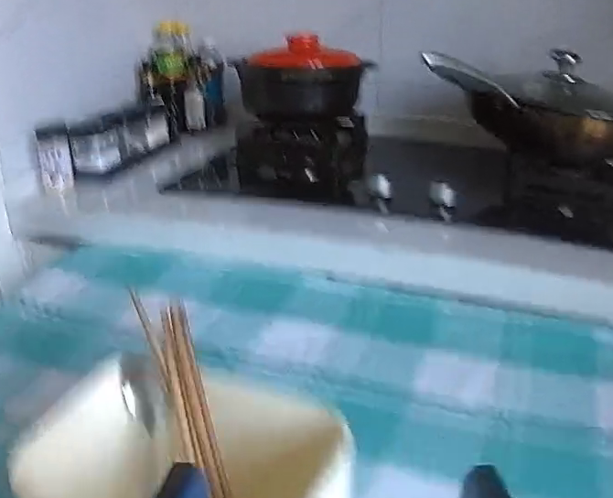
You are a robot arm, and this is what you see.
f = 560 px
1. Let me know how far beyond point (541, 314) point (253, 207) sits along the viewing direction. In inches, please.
Point (253, 207) is farther by 6.6 inches.
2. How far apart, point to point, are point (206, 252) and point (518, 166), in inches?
Just about 18.6 inches.
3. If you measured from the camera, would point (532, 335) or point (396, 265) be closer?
Pretty sure it's point (532, 335).
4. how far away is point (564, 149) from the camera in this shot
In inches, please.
Somewhere near 28.3 inches.
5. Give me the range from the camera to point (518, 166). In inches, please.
Roughly 31.5 inches from the viewpoint.
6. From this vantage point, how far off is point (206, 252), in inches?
That's 29.1 inches.
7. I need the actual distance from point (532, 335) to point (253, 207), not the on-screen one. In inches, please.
15.9 inches or so.
